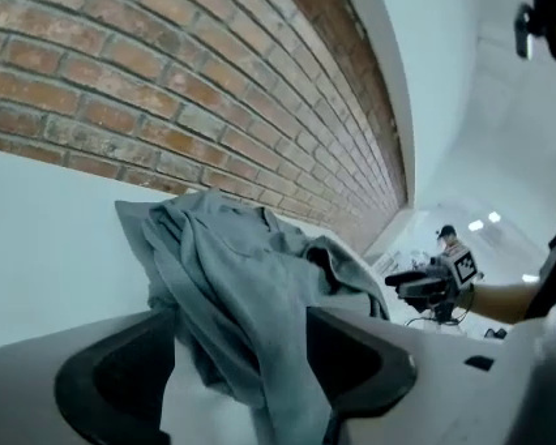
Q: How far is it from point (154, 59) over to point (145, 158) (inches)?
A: Point (154, 59) and point (145, 158) are 8.1in apart.
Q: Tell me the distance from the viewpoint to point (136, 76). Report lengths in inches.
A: Looking through the camera, point (136, 76) is about 9.8in away.
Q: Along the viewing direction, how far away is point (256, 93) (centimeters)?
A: From the lens, point (256, 93) is about 43.1cm away.
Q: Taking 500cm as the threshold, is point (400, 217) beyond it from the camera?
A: No.
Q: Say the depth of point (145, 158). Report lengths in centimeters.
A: The distance from the camera to point (145, 158) is 35.5cm.
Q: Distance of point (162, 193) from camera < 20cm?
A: No.
